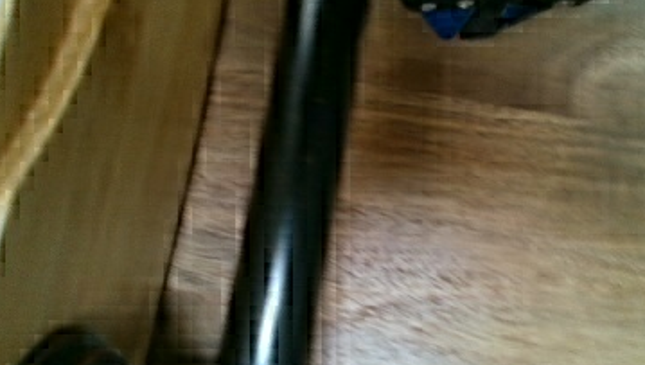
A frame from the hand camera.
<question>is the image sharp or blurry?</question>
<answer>It's blurry, with visible blocky compression artifacts.</answer>
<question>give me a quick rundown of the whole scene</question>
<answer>Close-up view of brown wood-grain surfaces, with a glossy dark bar crossing the frame at a slight slant. A tan cord-like strip shows at the upper left, and a dark object with blue parts pokes in at the top right. Another dark shape is partly visible at the bottom left.</answer>
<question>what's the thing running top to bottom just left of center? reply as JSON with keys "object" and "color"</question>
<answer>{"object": "long smooth rod or tube", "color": "black"}</answer>
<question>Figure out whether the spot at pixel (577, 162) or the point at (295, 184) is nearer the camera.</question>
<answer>point at (295, 184)</answer>
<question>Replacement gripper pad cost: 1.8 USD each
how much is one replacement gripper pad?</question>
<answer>1.8 USD</answer>
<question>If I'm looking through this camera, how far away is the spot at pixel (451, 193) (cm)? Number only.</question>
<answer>19.7</answer>
